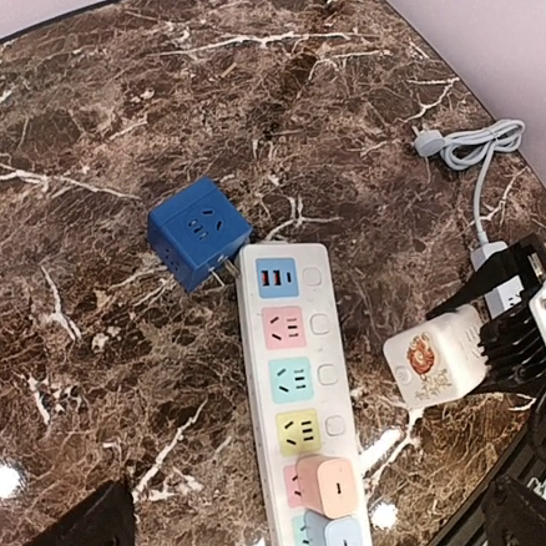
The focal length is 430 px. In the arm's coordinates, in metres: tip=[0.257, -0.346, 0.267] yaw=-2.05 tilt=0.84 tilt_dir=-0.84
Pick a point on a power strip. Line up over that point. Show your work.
Power strip: pixel (303, 418)
Going straight down, the gripper lands at: (199, 455)
Offset right in the picture ~ 0.077 m
Offset up in the picture ~ 0.031 m
Picture right, in the arm's axes = (cos(yaw), sin(yaw)) = (cos(-2.05), sin(-2.05)) = (-0.461, -0.887)
Picture up, in the arm's axes = (-sin(yaw), cos(yaw)) = (0.887, -0.461)
Move = offset right * picture right + offset up * picture up = 0.077 * (-0.461, -0.887) + 0.031 * (0.887, -0.461) = (-0.008, -0.083) m
New position = tip + move = (0.257, -0.346) + (-0.008, -0.083) = (0.249, -0.429) m
Distance to move = sqrt((-0.008)**2 + (-0.083)**2) = 0.083 m
Already lined up (within 0.02 m)? 0.083 >= 0.02, so no
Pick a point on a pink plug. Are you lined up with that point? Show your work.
Pink plug: pixel (328, 484)
Going straight down, the gripper lands at: (199, 455)
Offset right in the picture ~ 0.080 m
Offset up in the picture ~ -0.017 m
Picture right, in the arm's axes = (cos(yaw), sin(yaw)) = (cos(-2.05), sin(-2.05)) = (-0.461, -0.887)
Picture up, in the arm's axes = (-sin(yaw), cos(yaw)) = (0.887, -0.461)
Move = offset right * picture right + offset up * picture up = 0.080 * (-0.461, -0.887) + (-0.017) * (0.887, -0.461) = (-0.052, -0.063) m
New position = tip + move = (0.257, -0.346) + (-0.052, -0.063) = (0.205, -0.409) m
Distance to move = sqrt((-0.052)**2 + (-0.063)**2) = 0.082 m
Lined up (within 0.02 m)? 0.082 >= 0.02, so no
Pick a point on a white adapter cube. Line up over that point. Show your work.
White adapter cube: pixel (435, 359)
Going straight down, the gripper lands at: (199, 455)
Offset right in the picture ~ 0.139 m
Offset up in the picture ~ 0.064 m
Picture right, in the arm's axes = (cos(yaw), sin(yaw)) = (cos(-2.05), sin(-2.05)) = (-0.461, -0.887)
Picture up, in the arm's axes = (-sin(yaw), cos(yaw)) = (0.887, -0.461)
Move = offset right * picture right + offset up * picture up = 0.139 * (-0.461, -0.887) + 0.064 * (0.887, -0.461) = (-0.007, -0.153) m
New position = tip + move = (0.257, -0.346) + (-0.007, -0.153) = (0.250, -0.499) m
Distance to move = sqrt((-0.007)**2 + (-0.153)**2) = 0.153 m
Already lined up (within 0.02 m)? 0.153 >= 0.02, so no
